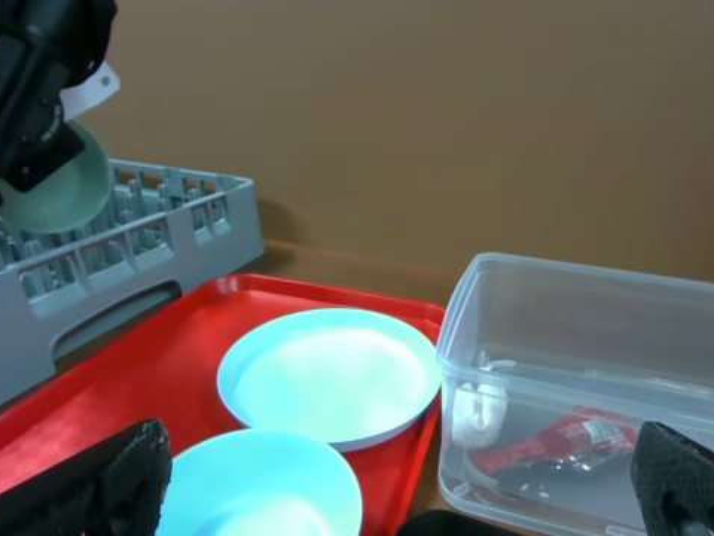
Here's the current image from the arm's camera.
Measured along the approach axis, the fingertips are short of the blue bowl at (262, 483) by 14 centimeters.
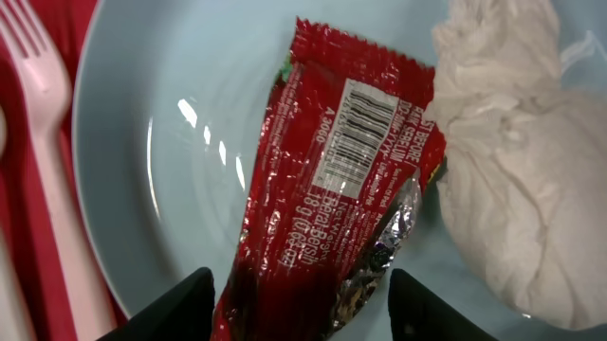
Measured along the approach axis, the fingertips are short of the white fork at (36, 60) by 6 centimeters.
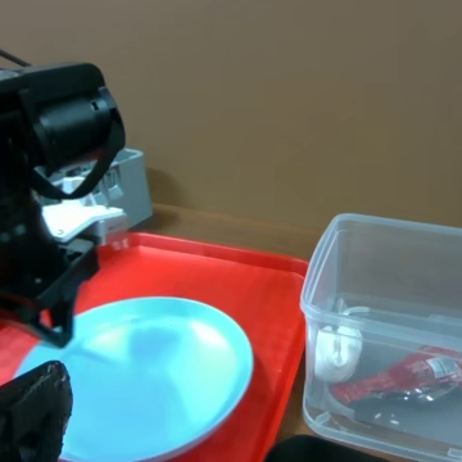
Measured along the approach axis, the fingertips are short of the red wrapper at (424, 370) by 16 centimeters.
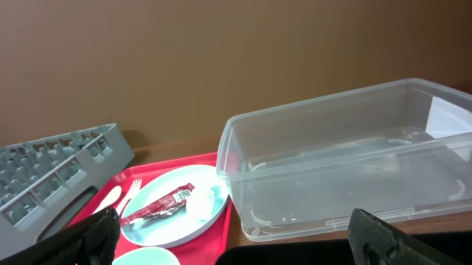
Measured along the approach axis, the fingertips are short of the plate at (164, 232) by 19 centimeters.
